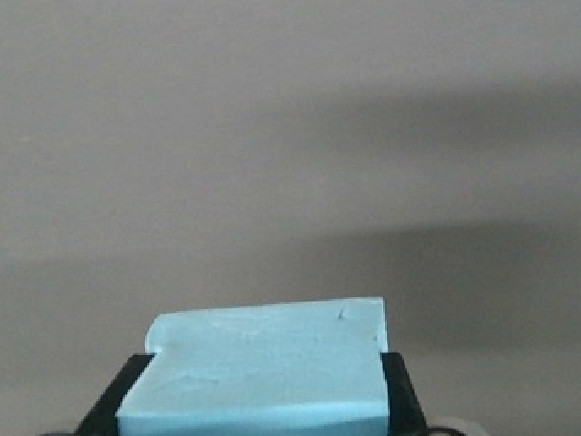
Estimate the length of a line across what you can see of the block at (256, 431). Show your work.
Actual size ≈ 5.3 cm
Endpoints: (119, 431), (387, 431)
Size in the image = 387 − 119 = 268 px
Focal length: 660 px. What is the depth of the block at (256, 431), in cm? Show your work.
Depth = focal length × actual size / size in the image = 660 × 5.3 / 268 = 13.1 cm
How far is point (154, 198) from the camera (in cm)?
32.6
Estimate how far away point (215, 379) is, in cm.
14.3
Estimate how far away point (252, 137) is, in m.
0.32
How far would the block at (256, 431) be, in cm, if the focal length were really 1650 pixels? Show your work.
Depth = focal length × actual size / size in the image = 1650 × 5.3 / 268 = 32.6 cm
